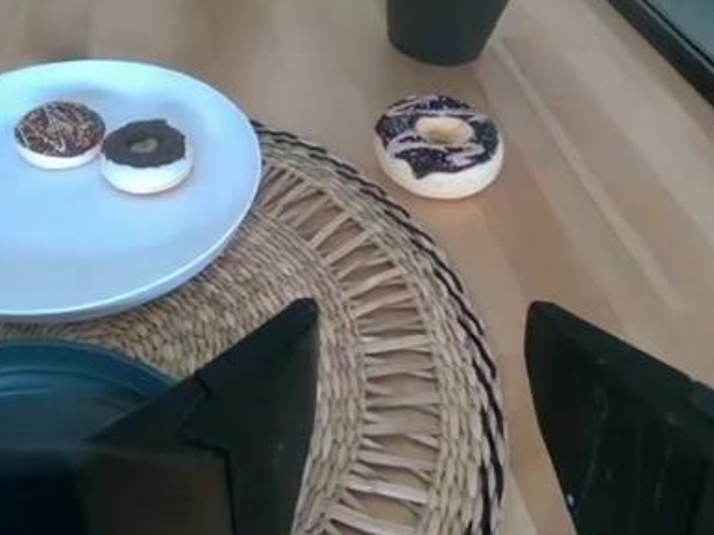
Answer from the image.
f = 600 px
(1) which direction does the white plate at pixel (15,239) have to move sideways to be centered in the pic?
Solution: Right.
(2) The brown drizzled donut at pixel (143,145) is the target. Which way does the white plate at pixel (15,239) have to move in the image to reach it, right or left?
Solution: Right.
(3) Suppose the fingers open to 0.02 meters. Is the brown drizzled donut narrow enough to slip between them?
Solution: No.
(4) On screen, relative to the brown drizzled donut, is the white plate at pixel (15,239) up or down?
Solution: Down.
